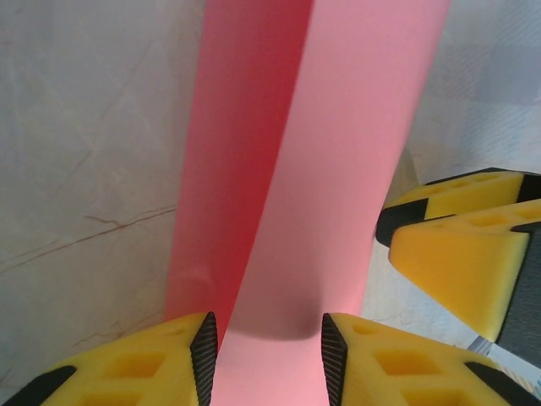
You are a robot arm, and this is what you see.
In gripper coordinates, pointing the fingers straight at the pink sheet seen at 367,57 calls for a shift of 3.2 cm right and 6.8 cm up.
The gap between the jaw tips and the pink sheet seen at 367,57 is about 9.0 cm.
